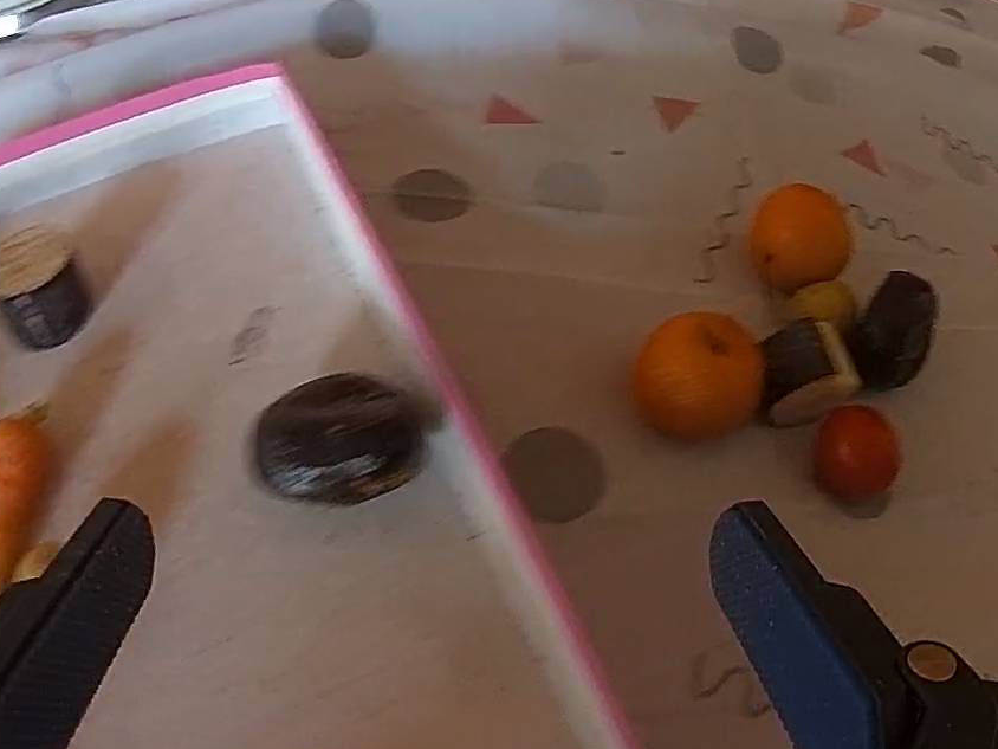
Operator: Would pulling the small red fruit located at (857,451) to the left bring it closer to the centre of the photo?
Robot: yes
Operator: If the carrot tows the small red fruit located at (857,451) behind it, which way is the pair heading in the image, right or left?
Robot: left
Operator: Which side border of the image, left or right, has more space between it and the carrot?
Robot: right
